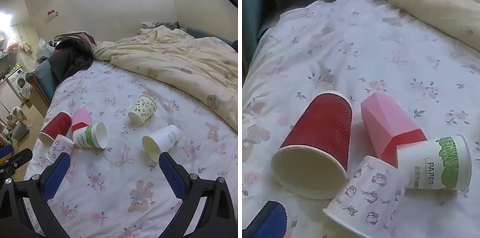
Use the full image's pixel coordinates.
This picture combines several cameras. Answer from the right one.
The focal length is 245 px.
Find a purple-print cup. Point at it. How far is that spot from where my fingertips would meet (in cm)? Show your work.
Where the fingertips would meet: pixel (388, 198), depth: about 13.1 cm
Purple-print cup: pixel (366, 200), depth: about 21.6 cm
Forward = object depth - fingertip depth = 21.6 - 13.1 = 8.5 cm
Right of the fingertips: about -2.1 cm
Down from the fingertips: about 2.4 cm
Straight-line distance = sqrt(forward^2 + right^2 + down^2) = sqrt(8.5^2 + (-2.1)^2 + 2.4^2) = 9.1 cm
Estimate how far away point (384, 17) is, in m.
0.631
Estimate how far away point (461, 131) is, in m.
0.385
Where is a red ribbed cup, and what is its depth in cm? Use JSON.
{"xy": [316, 150], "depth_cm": 23.1}
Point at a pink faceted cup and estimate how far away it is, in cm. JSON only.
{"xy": [392, 126], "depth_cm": 29.2}
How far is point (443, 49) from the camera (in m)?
0.554
